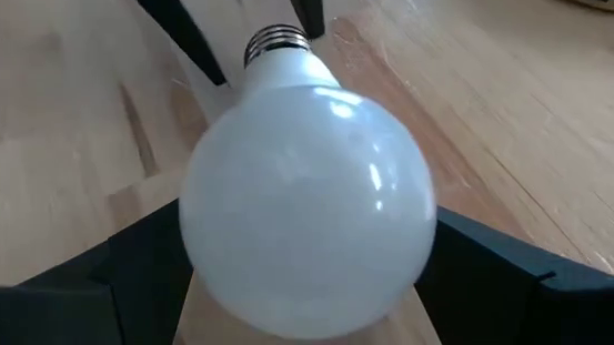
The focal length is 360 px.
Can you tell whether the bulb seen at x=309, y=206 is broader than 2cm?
Yes
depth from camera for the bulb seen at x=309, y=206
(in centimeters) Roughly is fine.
Depth: 6cm.
